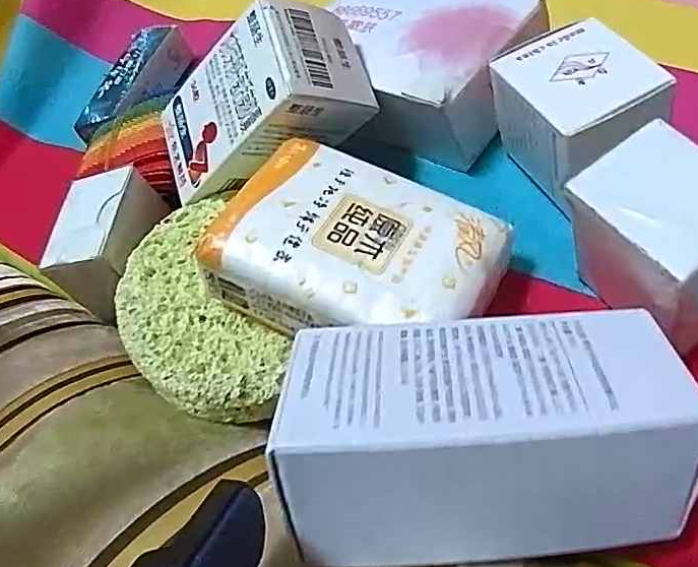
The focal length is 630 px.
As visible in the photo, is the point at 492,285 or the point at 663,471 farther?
the point at 492,285

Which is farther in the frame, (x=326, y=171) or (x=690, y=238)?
(x=326, y=171)

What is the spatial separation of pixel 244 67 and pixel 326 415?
0.363 ft

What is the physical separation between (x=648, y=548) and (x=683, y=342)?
0.05 meters

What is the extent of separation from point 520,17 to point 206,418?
0.16m

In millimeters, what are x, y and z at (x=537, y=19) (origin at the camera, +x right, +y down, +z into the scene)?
(62, -94, 200)

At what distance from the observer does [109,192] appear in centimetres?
20.4

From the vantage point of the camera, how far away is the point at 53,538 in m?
0.13

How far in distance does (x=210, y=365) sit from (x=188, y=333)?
13mm

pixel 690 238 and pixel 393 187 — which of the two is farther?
pixel 393 187

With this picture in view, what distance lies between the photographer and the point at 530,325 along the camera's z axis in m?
0.13

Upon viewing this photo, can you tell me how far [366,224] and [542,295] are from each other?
0.06 metres

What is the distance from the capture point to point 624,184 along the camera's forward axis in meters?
0.13

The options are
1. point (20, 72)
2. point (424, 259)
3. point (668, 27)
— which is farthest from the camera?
point (20, 72)

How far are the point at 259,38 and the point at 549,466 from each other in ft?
0.45

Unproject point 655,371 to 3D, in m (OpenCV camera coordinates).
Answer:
(0.058, 0.017, 0.109)

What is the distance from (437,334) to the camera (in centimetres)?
12.8

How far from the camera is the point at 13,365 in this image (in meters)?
0.18

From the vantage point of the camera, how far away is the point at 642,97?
152mm

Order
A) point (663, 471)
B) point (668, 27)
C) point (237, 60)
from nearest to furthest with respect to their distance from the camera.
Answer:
point (663, 471) < point (237, 60) < point (668, 27)

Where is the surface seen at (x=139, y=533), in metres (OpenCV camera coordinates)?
(-0.050, 0.055, 0.130)

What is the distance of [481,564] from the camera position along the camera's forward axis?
0.12 meters

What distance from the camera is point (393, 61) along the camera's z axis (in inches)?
8.09
